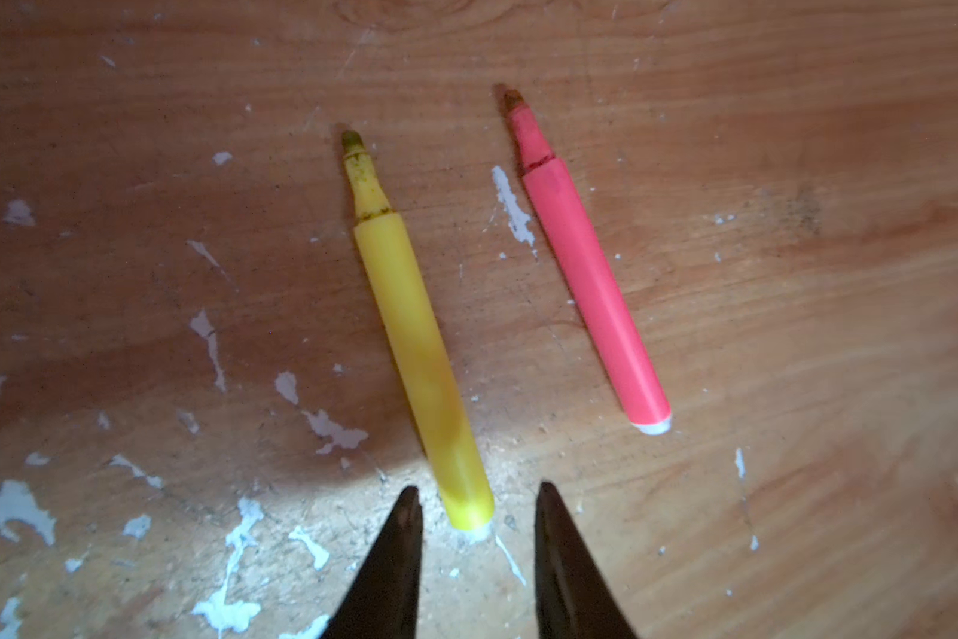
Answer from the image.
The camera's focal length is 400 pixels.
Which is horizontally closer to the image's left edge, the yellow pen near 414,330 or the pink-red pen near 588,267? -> the yellow pen
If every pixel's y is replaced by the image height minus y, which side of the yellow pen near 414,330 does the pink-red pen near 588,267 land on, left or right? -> right
